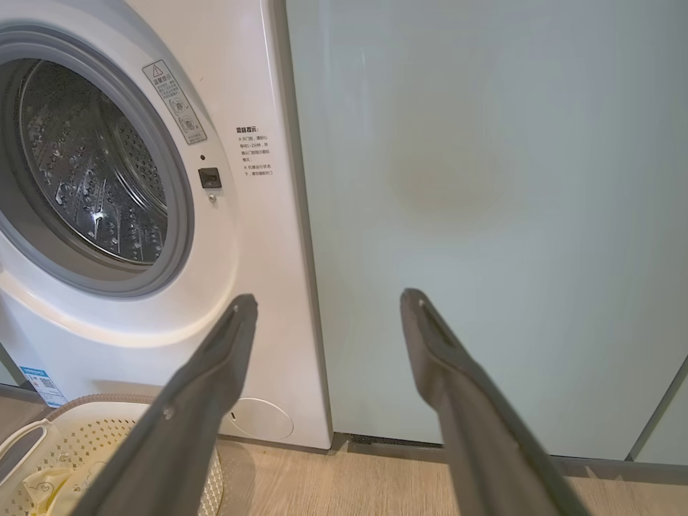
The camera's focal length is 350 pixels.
**If I drew a straight line from the spot at (x=486, y=417) to the spot at (x=505, y=100), how long would it be, in m?**
0.288 m

**Tell me the distance between the camera and the spot at (x=26, y=493). Use m.**
0.451 m

**Estimate the distance between the camera and the spot at (x=31, y=77). Use m.**
0.415 m

